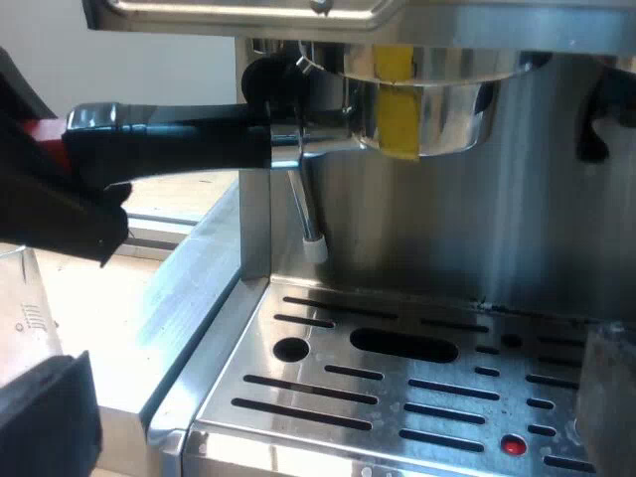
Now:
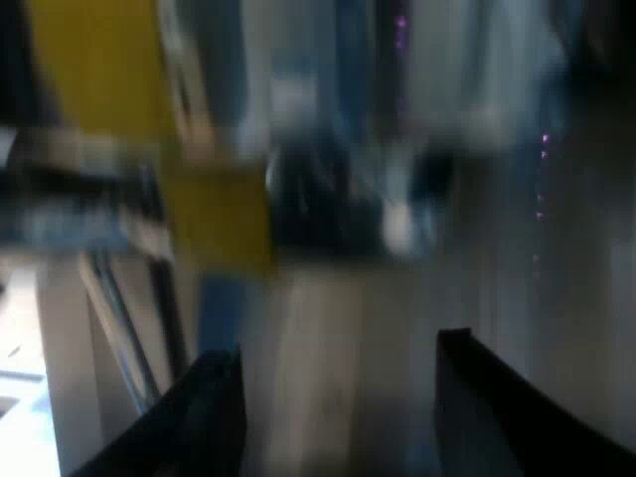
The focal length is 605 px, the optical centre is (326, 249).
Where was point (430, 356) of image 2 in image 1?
[459, 192]
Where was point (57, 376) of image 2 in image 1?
[241, 203]
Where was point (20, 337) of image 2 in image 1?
[148, 205]
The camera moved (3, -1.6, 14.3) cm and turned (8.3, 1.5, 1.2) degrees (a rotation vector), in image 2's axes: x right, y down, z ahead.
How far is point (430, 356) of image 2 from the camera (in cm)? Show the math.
Same point in image 1: (459, 192)
Lens distortion: small
With the camera's turn undone = (459, 192) rotated by (-8.3, -1.5, -1.2) degrees = (442, 277)
Parallax in y = 277 − 356 = -79 px
Pixels from centre = 277 − 249 = 28 px
Depth = (focal length × move down − pixels from centre × move ahead) ÷ parallax = (605 × (-1.6) − 28 × 14.3) ÷ (-79) = (-968 − 400.4) ÷ (-79) = -1368.4 ÷ (-79) = 17.3 cm
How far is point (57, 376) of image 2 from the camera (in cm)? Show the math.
Same point in image 1: (241, 203)
Lens distortion: small
With the camera's turn undone = (241, 203) rotated by (-8.3, -1.5, -1.2) degrees = (225, 293)
Parallax in x = 225 − 57 = 168 px
Pixels from centre = 225 − 326 = -101 px
Depth = (focal length × move right − pixels from centre × move ahead) ÷ parallax = (605 × 3 − (-101) × 14.3) ÷ 168 = (1815 − (-1444.3)) ÷ 168 = 3259.3 ÷ 168 = 19.4 cm
